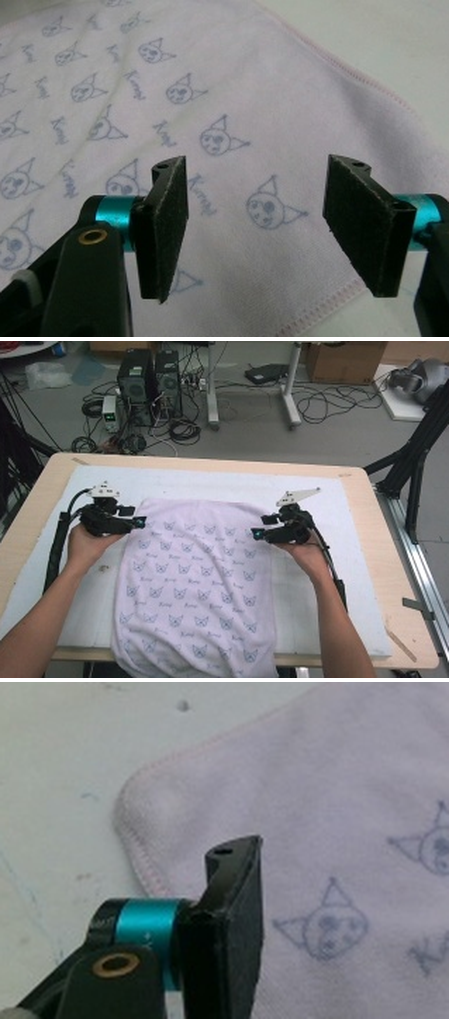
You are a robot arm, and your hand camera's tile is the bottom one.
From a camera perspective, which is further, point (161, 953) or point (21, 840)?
point (21, 840)

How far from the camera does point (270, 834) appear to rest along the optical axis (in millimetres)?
182

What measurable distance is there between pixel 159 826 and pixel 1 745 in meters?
0.076

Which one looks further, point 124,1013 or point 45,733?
point 45,733

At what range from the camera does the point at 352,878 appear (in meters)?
0.169

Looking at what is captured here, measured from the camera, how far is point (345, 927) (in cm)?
15.9

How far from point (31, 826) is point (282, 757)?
0.312ft

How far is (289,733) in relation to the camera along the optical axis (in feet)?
0.690

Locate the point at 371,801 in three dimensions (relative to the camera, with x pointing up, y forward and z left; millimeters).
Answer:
(19, 187, -56)

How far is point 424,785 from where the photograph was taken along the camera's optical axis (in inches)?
7.49

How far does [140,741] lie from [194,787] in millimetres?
34

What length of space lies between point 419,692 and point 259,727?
0.257 ft

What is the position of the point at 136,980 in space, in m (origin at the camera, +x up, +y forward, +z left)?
(-0.017, 0.068, 0.011)

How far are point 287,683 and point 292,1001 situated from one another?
5.77 inches

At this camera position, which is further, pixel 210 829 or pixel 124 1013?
pixel 210 829

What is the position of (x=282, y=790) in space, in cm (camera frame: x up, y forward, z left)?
(2.3, 19.4, -2.3)

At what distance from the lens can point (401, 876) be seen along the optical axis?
6.62 inches

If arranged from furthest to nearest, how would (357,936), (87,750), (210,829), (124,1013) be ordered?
(87,750), (210,829), (357,936), (124,1013)

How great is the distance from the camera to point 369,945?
0.508ft

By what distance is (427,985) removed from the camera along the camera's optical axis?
5.74 inches

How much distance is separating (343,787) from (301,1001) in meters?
0.086

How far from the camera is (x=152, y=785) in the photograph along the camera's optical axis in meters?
0.198

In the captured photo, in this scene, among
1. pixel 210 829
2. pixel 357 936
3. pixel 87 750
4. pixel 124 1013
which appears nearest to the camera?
pixel 124 1013
